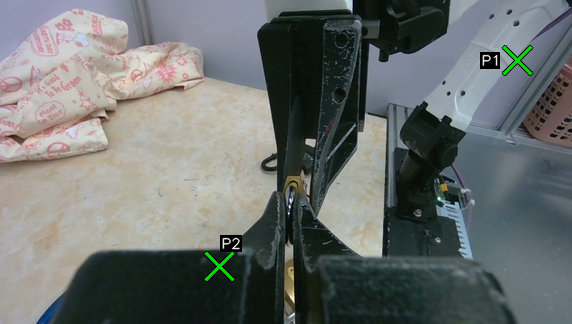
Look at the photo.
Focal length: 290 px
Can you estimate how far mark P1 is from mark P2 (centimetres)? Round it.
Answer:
84 cm
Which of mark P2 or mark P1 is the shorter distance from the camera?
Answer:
Mark P2
